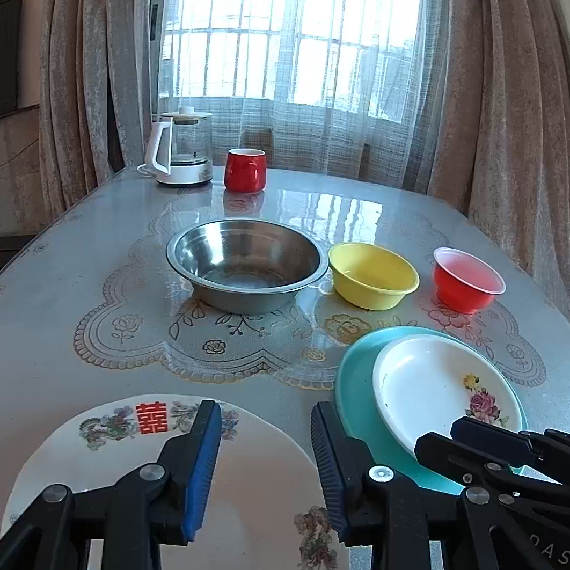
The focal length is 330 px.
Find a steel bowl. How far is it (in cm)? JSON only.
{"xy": [247, 262], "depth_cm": 40.7}
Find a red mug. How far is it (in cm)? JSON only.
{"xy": [245, 170], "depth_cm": 62.2}
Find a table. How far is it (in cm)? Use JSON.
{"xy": [15, 335], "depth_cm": 28.6}
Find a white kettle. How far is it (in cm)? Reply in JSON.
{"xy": [181, 149], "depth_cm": 63.9}
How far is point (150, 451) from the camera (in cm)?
18.9
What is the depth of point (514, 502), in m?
0.063
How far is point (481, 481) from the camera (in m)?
0.110
